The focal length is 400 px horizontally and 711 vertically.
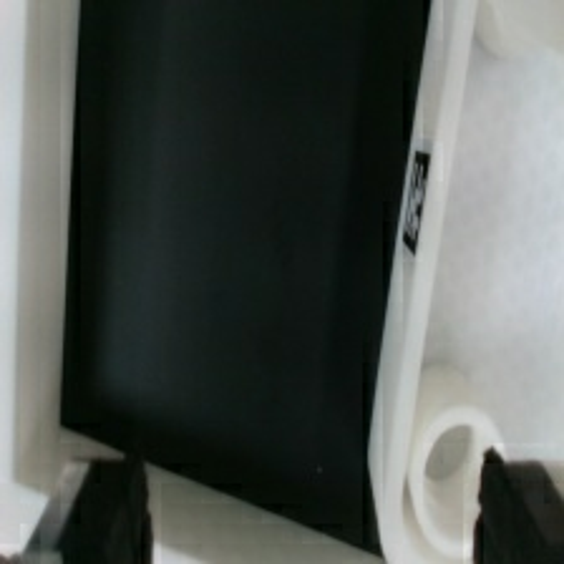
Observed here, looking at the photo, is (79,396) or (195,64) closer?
(195,64)

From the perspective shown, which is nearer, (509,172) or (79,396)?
(509,172)

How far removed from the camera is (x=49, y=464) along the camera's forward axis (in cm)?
17.5

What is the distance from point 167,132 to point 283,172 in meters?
0.049

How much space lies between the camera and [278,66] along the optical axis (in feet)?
0.516

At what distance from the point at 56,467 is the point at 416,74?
0.178 m

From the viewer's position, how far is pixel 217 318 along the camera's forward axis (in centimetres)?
17.1

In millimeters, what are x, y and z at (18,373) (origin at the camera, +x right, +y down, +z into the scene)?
(-105, 21, 156)

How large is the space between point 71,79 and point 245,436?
0.363 feet

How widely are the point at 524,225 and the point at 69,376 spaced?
0.640ft

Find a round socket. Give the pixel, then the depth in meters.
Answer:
(454, 469), 0.163 meters

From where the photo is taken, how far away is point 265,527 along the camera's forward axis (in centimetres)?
17.4

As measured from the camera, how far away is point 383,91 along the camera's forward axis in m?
0.155

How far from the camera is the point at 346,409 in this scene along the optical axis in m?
0.171

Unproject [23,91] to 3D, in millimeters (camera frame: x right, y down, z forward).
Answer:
(-92, -37, 140)

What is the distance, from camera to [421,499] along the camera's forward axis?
0.482ft

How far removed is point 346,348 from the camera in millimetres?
168
